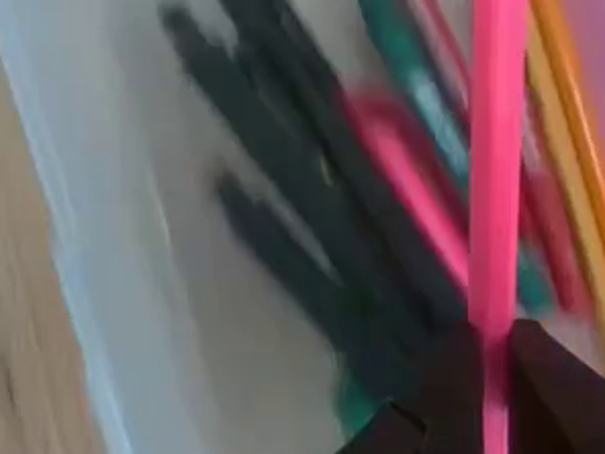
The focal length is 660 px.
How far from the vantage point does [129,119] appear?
6.65 inches

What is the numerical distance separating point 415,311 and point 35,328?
0.298 ft

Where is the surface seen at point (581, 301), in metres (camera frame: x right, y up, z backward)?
(0.069, -0.018, -0.155)

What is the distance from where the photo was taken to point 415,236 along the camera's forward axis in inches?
5.97

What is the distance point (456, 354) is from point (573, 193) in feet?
0.27

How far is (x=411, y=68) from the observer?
15.5cm

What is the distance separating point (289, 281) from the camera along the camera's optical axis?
14.7cm

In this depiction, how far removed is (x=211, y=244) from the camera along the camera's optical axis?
0.549 feet

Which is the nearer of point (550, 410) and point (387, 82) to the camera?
point (550, 410)

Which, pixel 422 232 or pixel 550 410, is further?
pixel 422 232

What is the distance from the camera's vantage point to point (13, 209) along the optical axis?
0.564 ft

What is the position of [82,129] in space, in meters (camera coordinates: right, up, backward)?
(-0.051, 0.023, -0.170)

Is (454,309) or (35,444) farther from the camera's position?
(35,444)

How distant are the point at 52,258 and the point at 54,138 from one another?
0.094ft

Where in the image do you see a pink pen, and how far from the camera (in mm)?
[495,105], 91 mm

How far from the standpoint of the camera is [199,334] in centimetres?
16.7

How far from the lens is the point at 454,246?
5.97 inches

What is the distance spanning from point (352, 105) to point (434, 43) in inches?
0.97
